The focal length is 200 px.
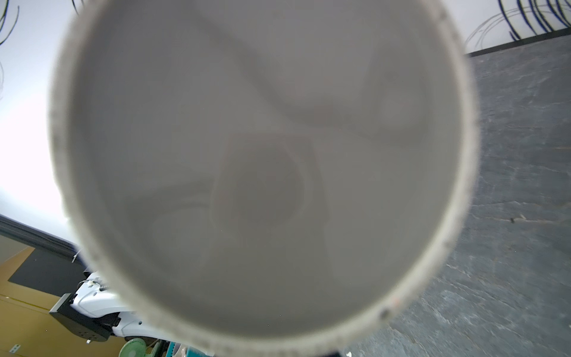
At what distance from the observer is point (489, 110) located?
33.6 centimetres

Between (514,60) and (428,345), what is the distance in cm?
45.4

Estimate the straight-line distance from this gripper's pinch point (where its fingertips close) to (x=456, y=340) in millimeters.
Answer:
285

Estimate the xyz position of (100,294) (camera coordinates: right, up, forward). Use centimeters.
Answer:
(-28.2, -17.4, 31.5)

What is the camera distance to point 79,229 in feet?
0.217

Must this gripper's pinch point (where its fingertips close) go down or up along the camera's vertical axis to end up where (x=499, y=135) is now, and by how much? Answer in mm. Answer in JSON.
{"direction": "up", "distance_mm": 111}

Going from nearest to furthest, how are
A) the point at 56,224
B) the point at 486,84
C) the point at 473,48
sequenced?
the point at 486,84
the point at 473,48
the point at 56,224

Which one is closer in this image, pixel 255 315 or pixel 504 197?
pixel 255 315

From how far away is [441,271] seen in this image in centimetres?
28.0

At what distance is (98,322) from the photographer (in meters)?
0.357

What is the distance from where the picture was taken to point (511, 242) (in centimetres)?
23.7

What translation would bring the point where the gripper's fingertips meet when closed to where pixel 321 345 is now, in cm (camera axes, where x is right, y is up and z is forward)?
(1.4, 0.2, -3.3)

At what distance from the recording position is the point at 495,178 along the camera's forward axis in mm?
282

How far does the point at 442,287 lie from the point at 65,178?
38.5 cm

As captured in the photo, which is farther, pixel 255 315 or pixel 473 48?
pixel 473 48

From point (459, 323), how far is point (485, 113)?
0.315 metres

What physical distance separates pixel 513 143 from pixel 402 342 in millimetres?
309

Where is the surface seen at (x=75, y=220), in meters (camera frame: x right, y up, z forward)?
(-0.067, -0.013, 0.065)

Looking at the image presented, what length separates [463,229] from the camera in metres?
0.283

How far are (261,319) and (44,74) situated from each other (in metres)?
0.789

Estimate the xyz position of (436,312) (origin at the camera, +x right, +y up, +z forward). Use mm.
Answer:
(209, -168, 263)

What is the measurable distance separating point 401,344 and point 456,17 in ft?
1.959

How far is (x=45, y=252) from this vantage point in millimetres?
606

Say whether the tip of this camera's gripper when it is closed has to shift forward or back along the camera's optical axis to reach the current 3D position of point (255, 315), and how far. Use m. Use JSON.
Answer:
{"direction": "back", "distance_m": 0.021}

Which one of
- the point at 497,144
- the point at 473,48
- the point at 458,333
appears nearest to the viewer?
the point at 458,333

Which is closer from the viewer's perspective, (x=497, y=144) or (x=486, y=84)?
(x=497, y=144)

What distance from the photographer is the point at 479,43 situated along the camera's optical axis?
429 mm
